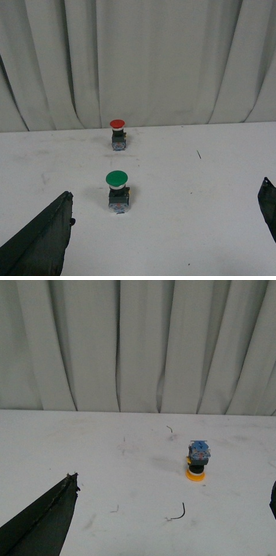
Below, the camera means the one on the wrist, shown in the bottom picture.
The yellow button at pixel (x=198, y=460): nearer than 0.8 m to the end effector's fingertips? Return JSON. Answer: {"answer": true}
